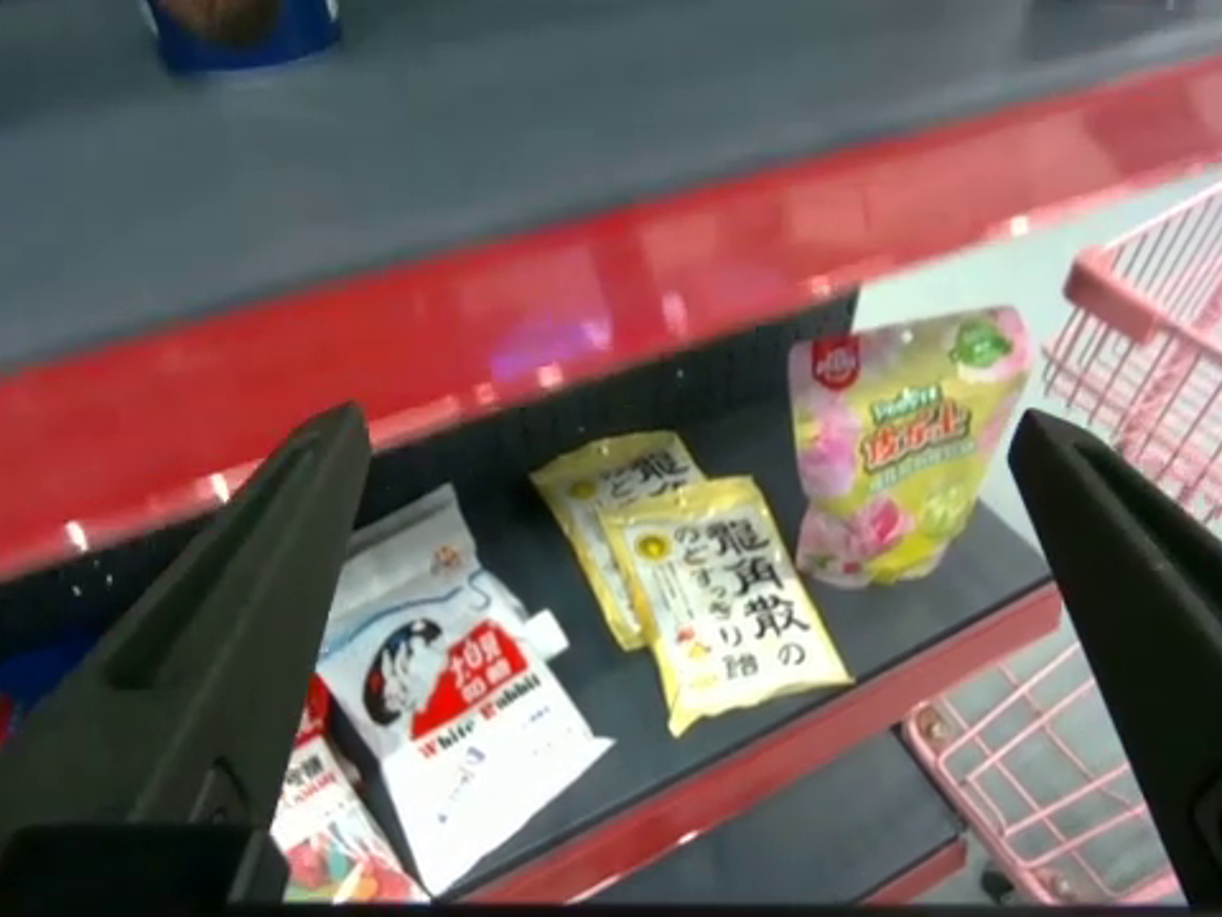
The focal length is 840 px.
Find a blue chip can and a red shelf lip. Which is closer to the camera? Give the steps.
Blue chip can: pixel (202, 39), depth ≈ 28.5 cm
Red shelf lip: pixel (26, 467), depth ≈ 18.7 cm
Compare the depths: 18.7 < 28.5
Closer: red shelf lip
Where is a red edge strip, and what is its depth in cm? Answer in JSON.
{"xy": [693, 806], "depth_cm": 55.8}
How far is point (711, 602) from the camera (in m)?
0.60
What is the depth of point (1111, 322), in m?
0.57
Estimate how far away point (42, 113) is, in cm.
28.8
